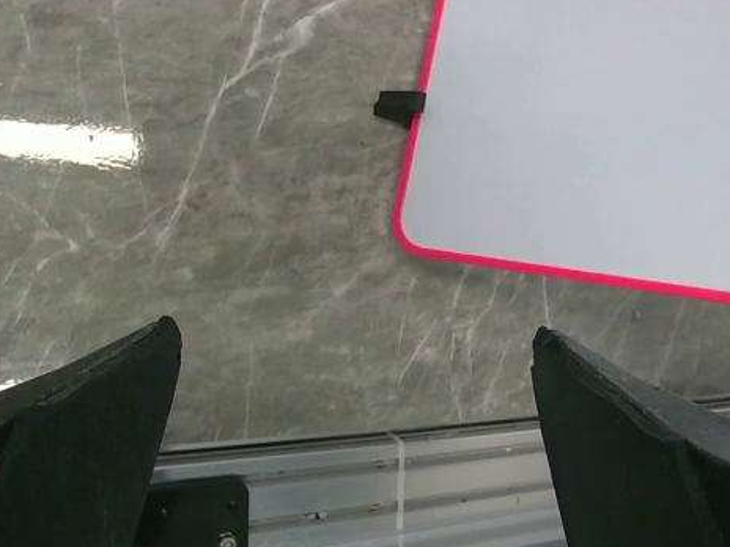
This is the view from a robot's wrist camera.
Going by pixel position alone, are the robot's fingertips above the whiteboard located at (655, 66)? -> No
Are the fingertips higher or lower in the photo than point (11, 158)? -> Lower
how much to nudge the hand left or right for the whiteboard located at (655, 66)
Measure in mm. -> 149 mm right
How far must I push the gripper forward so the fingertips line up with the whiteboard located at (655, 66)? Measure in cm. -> About 20.7 cm
